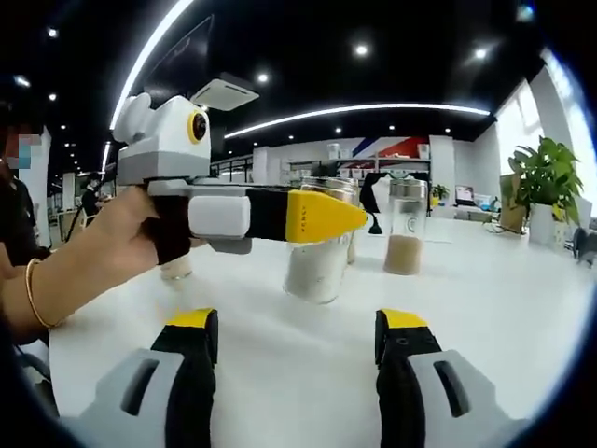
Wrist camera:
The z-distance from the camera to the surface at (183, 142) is 4.4 inches.
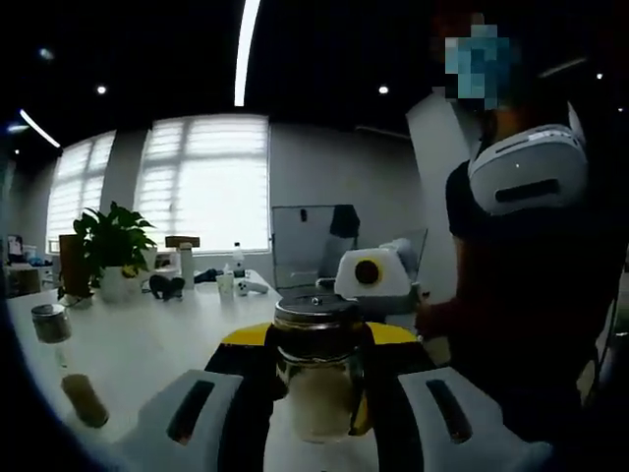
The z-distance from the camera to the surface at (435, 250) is 75.9 inches.
